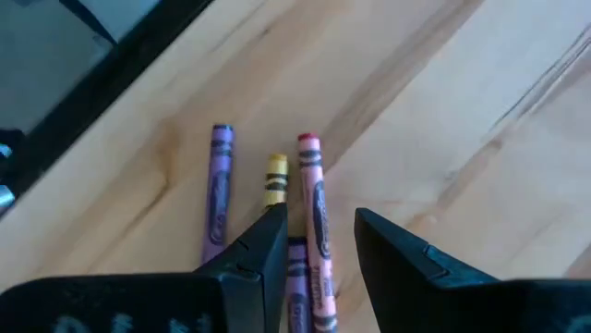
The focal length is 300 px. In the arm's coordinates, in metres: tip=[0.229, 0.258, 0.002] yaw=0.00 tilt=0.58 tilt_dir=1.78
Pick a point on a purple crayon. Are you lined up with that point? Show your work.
Purple crayon: at (223, 134)
Where the gripper would land: (331, 218)
Offset right in the image ≈ -0.044 m
Offset up in the image ≈ 0.033 m
Image right, in the arm's axes = (cos(yaw), sin(yaw)) = (cos(0.00), sin(0.00)) = (1.000, 0.000)
Image up, in the arm's axes = (-sin(yaw), cos(yaw)) = (0.000, 1.000)
Move = offset right * image right + offset up * image up = -0.044 * (1.000, 0.000) + 0.033 * (0.000, 1.000) = (-0.044, 0.033) m
Goal = tip + move = (0.229, 0.258) + (-0.044, 0.033) = (0.185, 0.291) m
Length of the move = sqrt((-0.044)^2 + 0.033^2) = 0.055 m
Lined up (within 0.02 m)? 0.055 >= 0.02, so no
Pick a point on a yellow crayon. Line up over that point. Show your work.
Yellow crayon: at (275, 184)
Where the gripper would land: (331, 218)
Offset right in the image ≈ -0.021 m
Offset up in the image ≈ 0.012 m
Image right, in the arm's axes = (cos(yaw), sin(yaw)) = (cos(0.00), sin(0.00)) = (1.000, 0.000)
Image up, in the arm's axes = (-sin(yaw), cos(yaw)) = (0.000, 1.000)
Move = offset right * image right + offset up * image up = -0.021 * (1.000, 0.000) + 0.012 * (0.000, 1.000) = (-0.021, 0.012) m
Goal = tip + move = (0.229, 0.258) + (-0.021, 0.012) = (0.208, 0.270) m
Length of the move = sqrt((-0.021)^2 + 0.012^2) = 0.024 m
Lined up before moving (within 0.02 m)? 0.024 >= 0.02, so no
